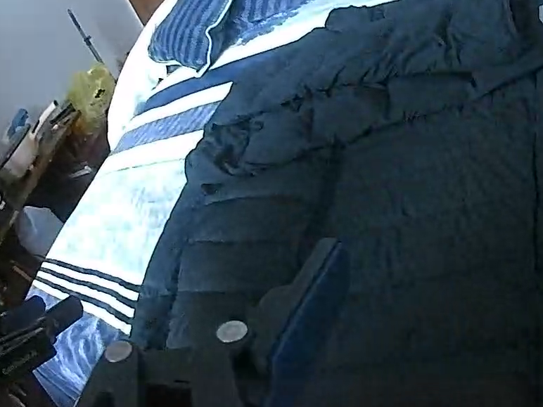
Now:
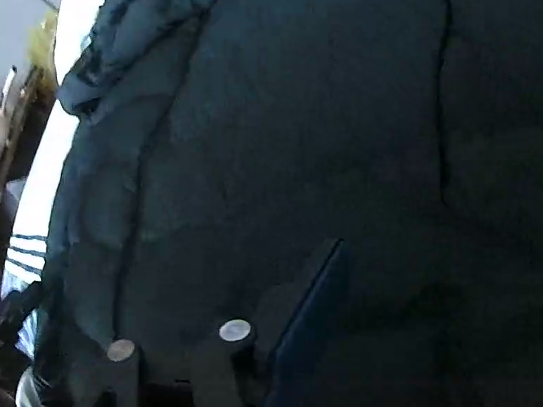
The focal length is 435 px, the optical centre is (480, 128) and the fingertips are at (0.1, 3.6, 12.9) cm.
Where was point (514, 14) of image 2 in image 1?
out of view
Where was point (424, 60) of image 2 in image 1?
[524, 211]
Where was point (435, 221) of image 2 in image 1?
[531, 297]
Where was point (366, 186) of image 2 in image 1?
[491, 279]
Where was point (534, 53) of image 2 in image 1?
out of view
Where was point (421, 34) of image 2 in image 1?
[523, 197]
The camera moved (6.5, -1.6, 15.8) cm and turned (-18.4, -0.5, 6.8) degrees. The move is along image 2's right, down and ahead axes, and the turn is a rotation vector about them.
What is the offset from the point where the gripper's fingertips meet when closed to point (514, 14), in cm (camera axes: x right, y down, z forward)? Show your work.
Same point in image 1: out of view, so can't triangulate
Depth by eye ≈ 17.7 cm
Right of the camera ≈ 1.4 cm
Down from the camera ≈ -4.8 cm
From the fingertips = (right, down, depth) - fingertips = (1.4, -4.8, 17.7) - (0.1, 3.6, 12.9) = (1.3, -8.4, 4.8) cm
Is that point where the fingertips would close? no
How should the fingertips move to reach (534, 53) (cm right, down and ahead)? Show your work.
Same point in image 1: out of view, so can't triangulate
Depth by eye ≈ 16.7 cm
Right of the camera = (x - centre x) × depth / focal length = (534 - 480) × 16.7 / 435 = 2.1 cm
Down from the camera = (y - centre y) × depth / focal length = (53 - 128) × 16.7 / 435 = -2.9 cm
From the fingertips = (right, down, depth) - fingertips = (2.1, -2.9, 16.7) - (0.1, 3.6, 12.9) = (2.0, -6.5, 3.8) cm
Is that point where the fingertips would close? no
